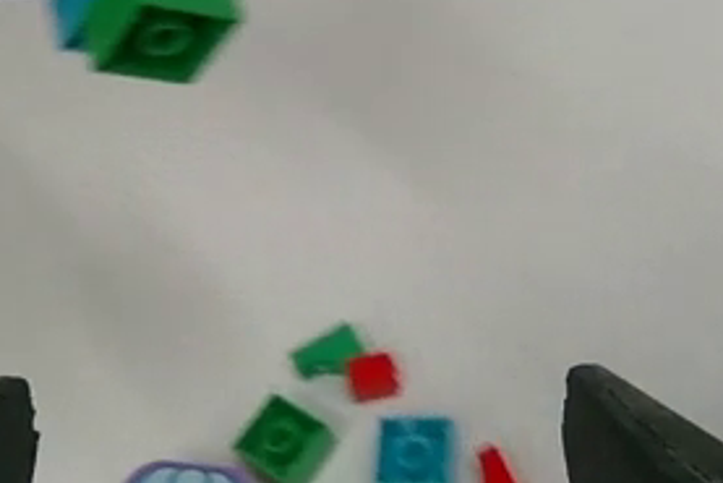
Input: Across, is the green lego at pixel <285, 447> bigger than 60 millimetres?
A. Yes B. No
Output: B. No
